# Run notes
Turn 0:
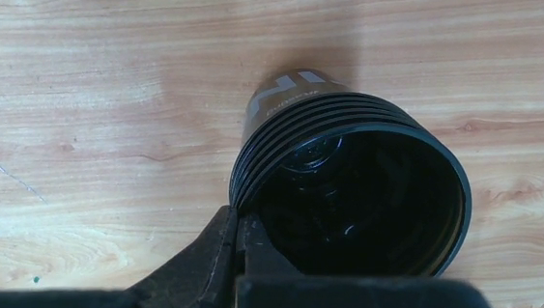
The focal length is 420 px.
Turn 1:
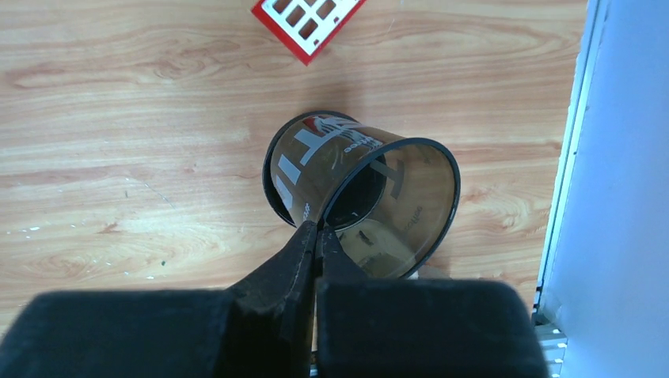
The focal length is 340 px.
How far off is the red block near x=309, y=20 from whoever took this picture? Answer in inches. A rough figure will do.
About 11in
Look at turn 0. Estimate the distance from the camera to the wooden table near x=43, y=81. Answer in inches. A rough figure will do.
About 10in
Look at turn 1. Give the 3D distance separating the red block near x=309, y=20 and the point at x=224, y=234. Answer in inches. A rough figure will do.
About 9in
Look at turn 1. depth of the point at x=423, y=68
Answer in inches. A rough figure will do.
About 13in
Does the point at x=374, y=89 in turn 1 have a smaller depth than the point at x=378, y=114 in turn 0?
Nope
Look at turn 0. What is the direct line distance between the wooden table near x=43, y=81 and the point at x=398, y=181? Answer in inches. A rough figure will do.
About 8in
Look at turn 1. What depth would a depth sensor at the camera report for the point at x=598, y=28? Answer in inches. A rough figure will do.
About 14in
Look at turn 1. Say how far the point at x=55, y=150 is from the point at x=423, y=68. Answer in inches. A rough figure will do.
About 15in
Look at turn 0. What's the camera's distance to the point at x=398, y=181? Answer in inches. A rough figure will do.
About 7in
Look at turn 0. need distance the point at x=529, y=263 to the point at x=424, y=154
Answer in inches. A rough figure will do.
About 9in
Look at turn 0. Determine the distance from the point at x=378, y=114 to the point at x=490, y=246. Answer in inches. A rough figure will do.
About 9in
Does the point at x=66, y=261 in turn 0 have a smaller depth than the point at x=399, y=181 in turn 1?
Nope
